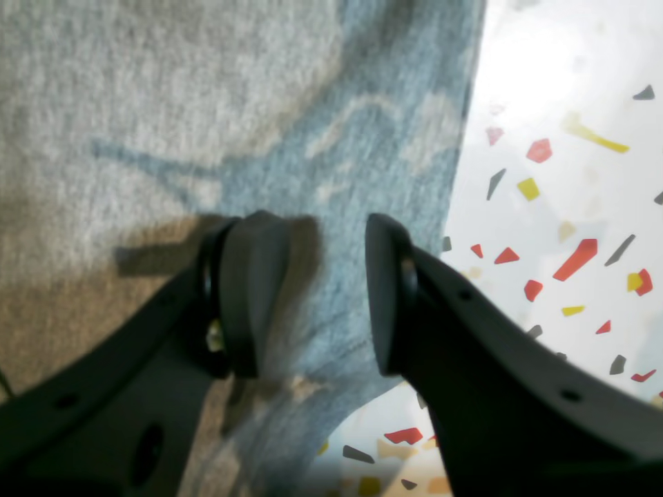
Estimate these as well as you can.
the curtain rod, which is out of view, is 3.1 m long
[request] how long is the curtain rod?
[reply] 3.1 m
[request] So which is further, the point at <568, 343> or the point at <411, 366>?
[reply] I think the point at <568, 343>.
[request] The point at <79, 104> is how far from the camera? Give it in cm. Roughly is fine.
[reply] Depth: 11 centimeters.
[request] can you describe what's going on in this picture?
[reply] a piece of heathered grey and bluish fabric with some soft creases takes up most of the view, lying on a white speckled surface. two dark, blurry gripper fingers reach in from the bottom, over the cloth. i can't tell for sure what kind of item the fabric is.
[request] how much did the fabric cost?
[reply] can't tell from the photo
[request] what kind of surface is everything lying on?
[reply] it's a white surface with a terrazzo-style pattern of red, yellow and dark grey chips.
[request] Guess how far the point at <200, 26> is from the lens. Give it in cm. Roughly is fine.
[reply] Roughly 11 centimeters.
